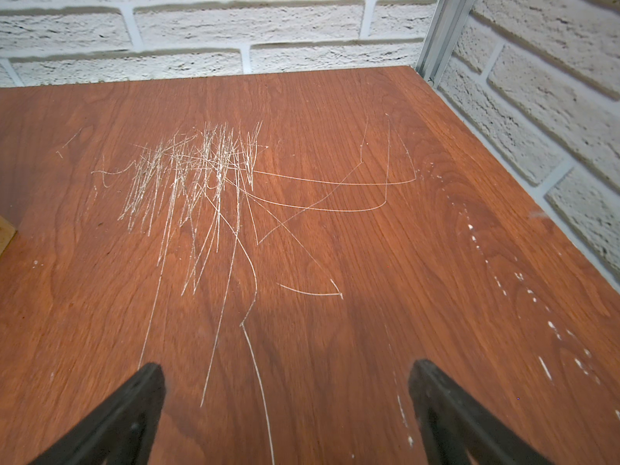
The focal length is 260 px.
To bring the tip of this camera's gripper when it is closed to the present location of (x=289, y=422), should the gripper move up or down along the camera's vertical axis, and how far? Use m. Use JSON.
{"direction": "down", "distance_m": 0.045}

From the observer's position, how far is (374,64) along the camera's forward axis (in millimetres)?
418

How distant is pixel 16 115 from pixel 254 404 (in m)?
0.40

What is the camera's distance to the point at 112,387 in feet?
0.46

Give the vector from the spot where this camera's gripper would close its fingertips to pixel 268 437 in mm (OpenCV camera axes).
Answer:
(-15, 50, 40)

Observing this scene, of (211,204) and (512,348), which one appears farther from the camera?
(211,204)

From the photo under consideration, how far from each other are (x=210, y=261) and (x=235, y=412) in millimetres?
92

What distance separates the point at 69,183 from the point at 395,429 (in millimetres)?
305

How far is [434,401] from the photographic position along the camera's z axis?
0.279 feet

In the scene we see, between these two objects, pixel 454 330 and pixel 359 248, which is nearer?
pixel 454 330

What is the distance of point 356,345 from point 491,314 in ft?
0.32

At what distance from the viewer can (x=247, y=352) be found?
0.16 meters

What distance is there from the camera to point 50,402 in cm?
13.3

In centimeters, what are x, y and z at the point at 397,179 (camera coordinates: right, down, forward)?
(8.2, -4.7, 25.6)

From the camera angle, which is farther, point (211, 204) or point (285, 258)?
point (211, 204)

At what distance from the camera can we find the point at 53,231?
18.8 cm

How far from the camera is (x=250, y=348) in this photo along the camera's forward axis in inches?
6.23

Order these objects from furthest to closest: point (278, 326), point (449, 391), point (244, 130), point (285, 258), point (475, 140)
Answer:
1. point (475, 140)
2. point (244, 130)
3. point (285, 258)
4. point (278, 326)
5. point (449, 391)

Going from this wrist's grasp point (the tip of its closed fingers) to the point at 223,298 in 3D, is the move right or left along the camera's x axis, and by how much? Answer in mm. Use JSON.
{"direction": "left", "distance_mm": 52}

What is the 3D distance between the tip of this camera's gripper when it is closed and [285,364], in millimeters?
65

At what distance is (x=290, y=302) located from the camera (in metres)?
0.18

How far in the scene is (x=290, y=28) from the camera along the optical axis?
1.171 feet

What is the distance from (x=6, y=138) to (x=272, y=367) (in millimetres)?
357

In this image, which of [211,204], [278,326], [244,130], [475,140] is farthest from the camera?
[475,140]

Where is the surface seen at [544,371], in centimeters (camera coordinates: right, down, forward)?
(13.9, 7.8, 16.9)

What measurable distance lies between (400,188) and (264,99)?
0.20m

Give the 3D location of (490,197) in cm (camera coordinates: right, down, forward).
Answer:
(16.5, -3.0, 25.5)
